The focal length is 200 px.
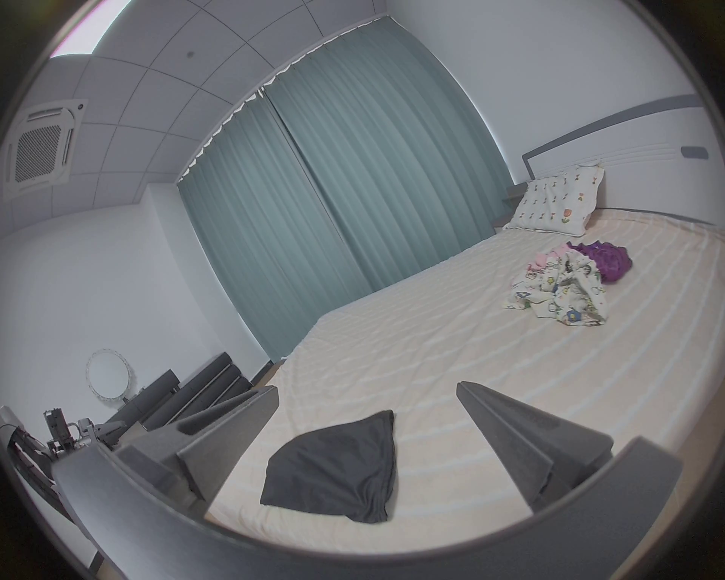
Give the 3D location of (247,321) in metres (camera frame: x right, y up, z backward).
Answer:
(-1.495, -0.403, -2.331)

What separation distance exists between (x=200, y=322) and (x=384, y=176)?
2481 millimetres

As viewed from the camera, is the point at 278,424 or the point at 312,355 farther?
the point at 312,355

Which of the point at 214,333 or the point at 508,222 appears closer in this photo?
the point at 508,222

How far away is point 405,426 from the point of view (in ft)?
1.212

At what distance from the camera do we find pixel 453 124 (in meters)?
1.275

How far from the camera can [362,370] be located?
65.2 cm

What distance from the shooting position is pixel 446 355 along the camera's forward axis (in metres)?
0.510

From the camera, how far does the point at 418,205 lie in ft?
5.170

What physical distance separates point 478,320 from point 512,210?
1549 mm

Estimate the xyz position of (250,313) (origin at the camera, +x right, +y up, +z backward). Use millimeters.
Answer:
(-1413, -300, -2281)

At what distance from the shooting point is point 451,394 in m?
0.387

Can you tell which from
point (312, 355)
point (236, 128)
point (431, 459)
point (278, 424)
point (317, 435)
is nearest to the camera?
point (431, 459)

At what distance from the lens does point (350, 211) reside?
5.541ft

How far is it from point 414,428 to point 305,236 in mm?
1821

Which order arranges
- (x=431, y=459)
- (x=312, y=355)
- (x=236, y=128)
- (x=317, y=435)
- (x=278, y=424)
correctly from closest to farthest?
1. (x=431, y=459)
2. (x=317, y=435)
3. (x=278, y=424)
4. (x=312, y=355)
5. (x=236, y=128)

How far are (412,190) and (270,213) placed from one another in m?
1.396

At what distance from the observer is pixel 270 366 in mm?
2355

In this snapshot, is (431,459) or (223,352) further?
(223,352)

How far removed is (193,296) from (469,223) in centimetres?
293.1

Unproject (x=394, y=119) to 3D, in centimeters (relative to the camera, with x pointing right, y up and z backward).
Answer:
(28.4, 147.2, -134.9)

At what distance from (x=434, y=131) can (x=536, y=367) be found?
6.067 feet

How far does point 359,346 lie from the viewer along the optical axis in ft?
2.726
